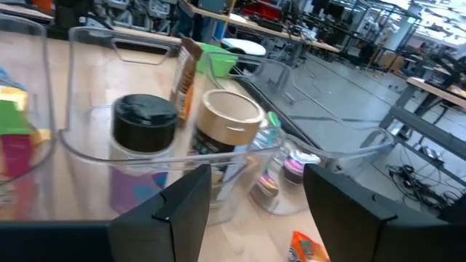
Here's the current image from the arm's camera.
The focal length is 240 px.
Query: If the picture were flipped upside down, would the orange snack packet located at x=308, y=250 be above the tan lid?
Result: yes
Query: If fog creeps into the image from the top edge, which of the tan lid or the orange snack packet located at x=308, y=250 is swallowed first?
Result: the tan lid
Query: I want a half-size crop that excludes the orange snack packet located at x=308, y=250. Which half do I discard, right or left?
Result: right
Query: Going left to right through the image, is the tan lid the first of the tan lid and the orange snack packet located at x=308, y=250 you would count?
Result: yes
